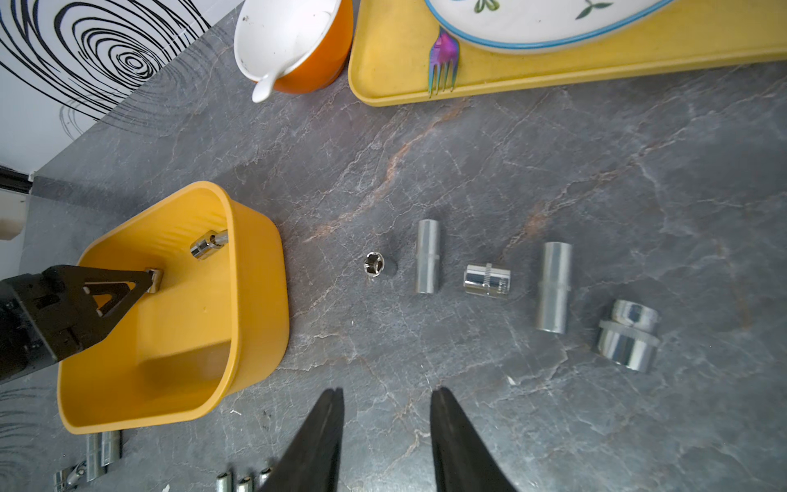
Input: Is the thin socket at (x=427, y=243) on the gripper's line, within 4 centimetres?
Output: Yes.
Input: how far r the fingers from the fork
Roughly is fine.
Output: 23 centimetres.
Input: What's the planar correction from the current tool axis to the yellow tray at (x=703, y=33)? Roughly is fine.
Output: 18 centimetres to the right, then 12 centimetres up.
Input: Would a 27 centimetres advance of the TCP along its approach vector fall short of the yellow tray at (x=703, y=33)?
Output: No.
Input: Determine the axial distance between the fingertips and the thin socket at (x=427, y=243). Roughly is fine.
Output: 11 centimetres.
